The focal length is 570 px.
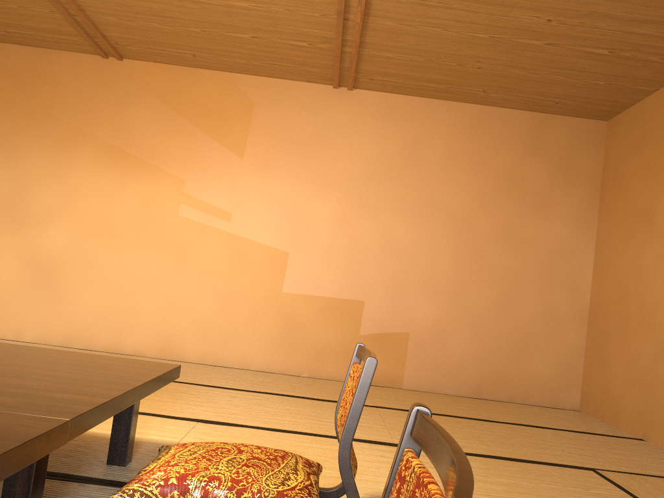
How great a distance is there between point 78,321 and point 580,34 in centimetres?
432

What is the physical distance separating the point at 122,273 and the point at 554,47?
371 centimetres

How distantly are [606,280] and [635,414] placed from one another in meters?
1.13

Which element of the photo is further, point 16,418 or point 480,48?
point 480,48

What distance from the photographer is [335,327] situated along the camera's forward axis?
4850mm

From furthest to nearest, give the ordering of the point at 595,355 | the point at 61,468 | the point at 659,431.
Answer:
the point at 595,355
the point at 659,431
the point at 61,468

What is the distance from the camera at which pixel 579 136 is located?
4984 millimetres

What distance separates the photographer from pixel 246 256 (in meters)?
4.87

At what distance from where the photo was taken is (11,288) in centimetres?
482

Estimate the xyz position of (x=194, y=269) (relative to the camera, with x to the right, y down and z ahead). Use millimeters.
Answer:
(-1164, 75, 4858)

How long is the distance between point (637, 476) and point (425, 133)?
310cm

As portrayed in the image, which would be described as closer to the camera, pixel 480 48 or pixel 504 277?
pixel 480 48

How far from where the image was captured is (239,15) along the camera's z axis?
12.8 ft

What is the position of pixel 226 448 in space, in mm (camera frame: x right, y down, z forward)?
(-343, 612, 1873)

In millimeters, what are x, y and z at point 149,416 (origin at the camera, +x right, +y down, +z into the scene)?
(-893, 763, 2811)

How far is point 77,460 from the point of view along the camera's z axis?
2057 millimetres

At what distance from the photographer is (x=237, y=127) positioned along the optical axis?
16.2 ft

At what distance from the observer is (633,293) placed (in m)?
4.23

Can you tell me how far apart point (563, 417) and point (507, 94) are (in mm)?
2592

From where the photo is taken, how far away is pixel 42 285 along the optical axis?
4.83 metres

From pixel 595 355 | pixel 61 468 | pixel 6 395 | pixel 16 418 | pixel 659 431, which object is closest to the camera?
pixel 16 418

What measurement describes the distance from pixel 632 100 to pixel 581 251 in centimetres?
126

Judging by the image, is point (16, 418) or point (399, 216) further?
point (399, 216)
